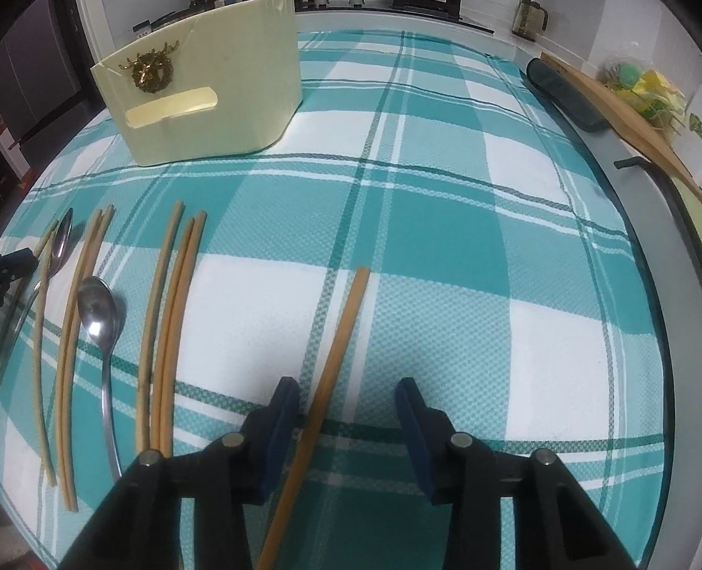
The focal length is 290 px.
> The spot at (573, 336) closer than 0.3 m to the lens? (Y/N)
Y
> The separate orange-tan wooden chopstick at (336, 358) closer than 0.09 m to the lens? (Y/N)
N
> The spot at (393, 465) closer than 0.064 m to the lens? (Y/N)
N
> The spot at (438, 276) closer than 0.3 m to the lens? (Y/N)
Y
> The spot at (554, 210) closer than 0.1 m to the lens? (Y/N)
N
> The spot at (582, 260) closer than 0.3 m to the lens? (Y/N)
Y
